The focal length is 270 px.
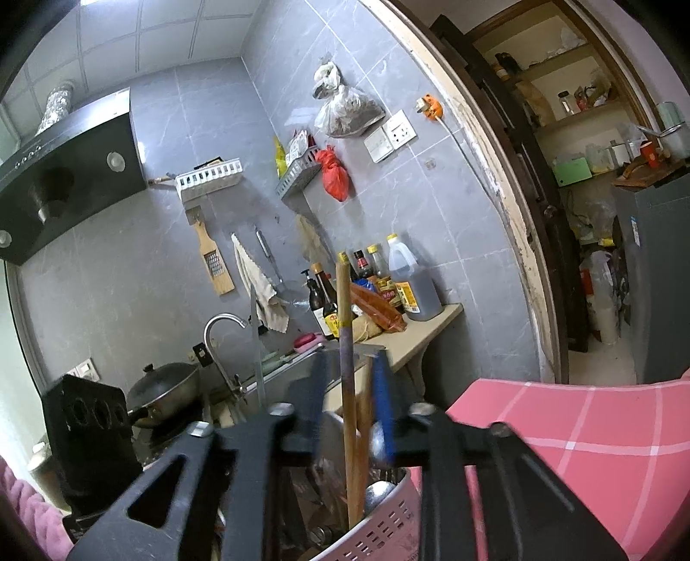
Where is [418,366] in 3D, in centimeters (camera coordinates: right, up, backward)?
(21.9, -23.0, -75.7)

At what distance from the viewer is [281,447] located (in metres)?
0.07

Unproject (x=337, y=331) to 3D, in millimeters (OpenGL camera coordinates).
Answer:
(-29, -135, -848)

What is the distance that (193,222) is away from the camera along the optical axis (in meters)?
0.84

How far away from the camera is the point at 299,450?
0.07 meters

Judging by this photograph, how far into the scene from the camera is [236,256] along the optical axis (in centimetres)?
90.7

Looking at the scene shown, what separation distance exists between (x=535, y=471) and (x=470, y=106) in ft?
2.12

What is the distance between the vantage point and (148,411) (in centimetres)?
45.4

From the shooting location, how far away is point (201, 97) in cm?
85.5

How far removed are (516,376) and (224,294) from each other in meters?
0.98

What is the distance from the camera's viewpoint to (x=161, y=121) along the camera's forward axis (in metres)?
0.76

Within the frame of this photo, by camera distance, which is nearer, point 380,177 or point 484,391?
point 484,391

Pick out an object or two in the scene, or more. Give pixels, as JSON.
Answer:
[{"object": "pink checked cloth", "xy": [582, 436]}, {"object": "wok", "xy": [164, 389]}, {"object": "basket", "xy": [384, 522]}]

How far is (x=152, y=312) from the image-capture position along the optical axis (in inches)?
28.84

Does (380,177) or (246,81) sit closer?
(380,177)

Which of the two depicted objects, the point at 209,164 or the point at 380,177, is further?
the point at 209,164

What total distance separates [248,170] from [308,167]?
31.7cm

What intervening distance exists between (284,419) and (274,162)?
1148mm
